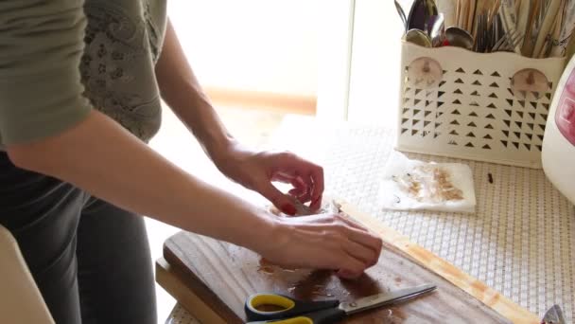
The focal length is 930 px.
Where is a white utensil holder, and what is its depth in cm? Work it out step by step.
Location: (476, 104)
Edges: (400, 99), (548, 110)
Apparent size = √((548 - 400)² + (110 - 99)²) = 148 px
Actual size ≈ 23.0 cm
Depth = focal length × actual size / apparent size = 930 × 23.0 / 148 = 144.5 cm
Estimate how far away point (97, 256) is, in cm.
125.4
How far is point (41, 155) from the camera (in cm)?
93.1
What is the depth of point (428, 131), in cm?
148.6
